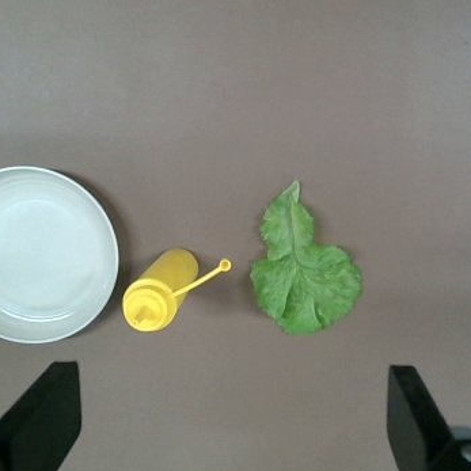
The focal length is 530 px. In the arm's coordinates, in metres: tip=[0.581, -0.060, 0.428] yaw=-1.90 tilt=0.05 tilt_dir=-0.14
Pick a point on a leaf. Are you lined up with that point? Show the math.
Leaf: pixel (307, 283)
Spot straight below the gripper: (263, 213)
Gap right in the image ≈ 0.049 m
Gap up in the image ≈ -0.078 m
Image right, in the arm's axes = (cos(yaw), sin(yaw)) = (cos(-1.90), sin(-1.90)) = (-0.323, -0.946)
Image up, in the arm's axes = (-sin(yaw), cos(yaw)) = (0.946, -0.323)
Move = gap right × image right + gap up × image up = 0.049 × (-0.323, -0.946) + (-0.078) × (0.946, -0.323) = (-0.090, -0.021) m
Target = tip + move = (0.581, -0.060) + (-0.090, -0.021) = (0.491, -0.081) m
Length of the move = √((-0.090)² + (-0.021)²) = 0.092 m
Lined up (within 0.02 m)? 0.092 ≥ 0.02, so no
